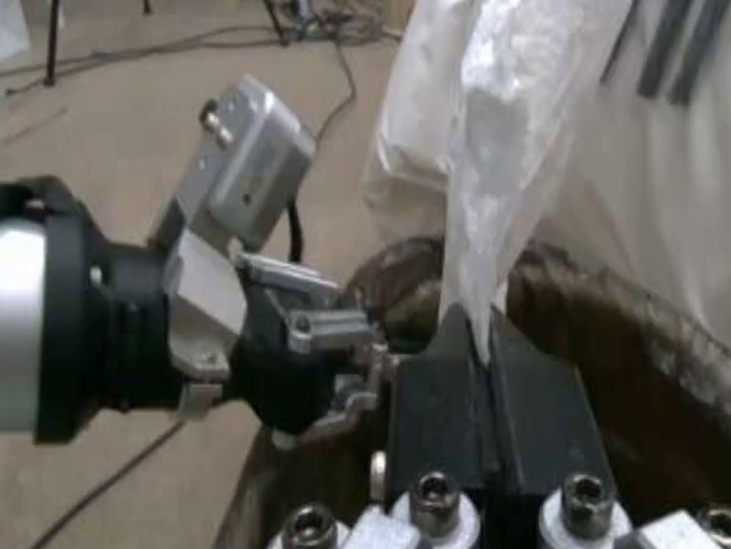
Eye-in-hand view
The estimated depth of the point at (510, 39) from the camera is 130 millimetres.
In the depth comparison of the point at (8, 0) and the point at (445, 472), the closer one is the point at (445, 472).
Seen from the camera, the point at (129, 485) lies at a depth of 676 millimetres.
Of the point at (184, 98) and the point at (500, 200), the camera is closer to the point at (500, 200).
